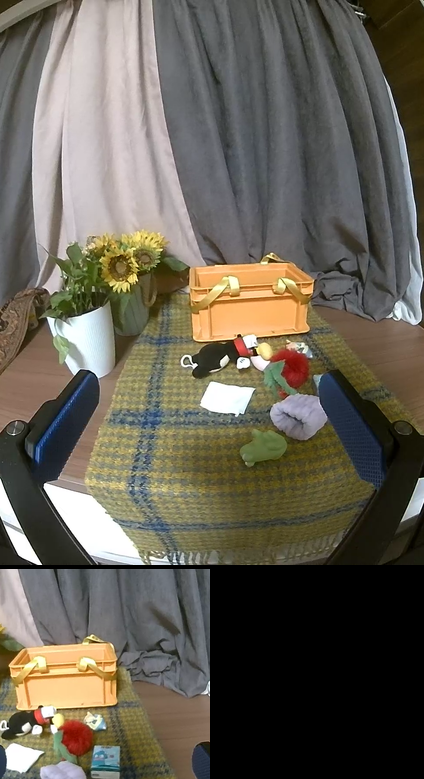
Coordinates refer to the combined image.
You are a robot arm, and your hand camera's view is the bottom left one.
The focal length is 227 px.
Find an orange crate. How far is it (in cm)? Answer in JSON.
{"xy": [67, 682], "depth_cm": 60.4}
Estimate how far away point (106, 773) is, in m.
0.378
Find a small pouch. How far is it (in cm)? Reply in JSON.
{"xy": [95, 719], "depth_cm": 52.5}
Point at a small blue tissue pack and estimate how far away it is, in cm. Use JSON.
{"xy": [105, 762], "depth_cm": 39.4}
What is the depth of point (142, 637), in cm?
80.3
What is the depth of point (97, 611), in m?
0.726
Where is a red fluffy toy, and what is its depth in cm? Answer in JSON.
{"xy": [77, 737], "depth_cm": 43.7}
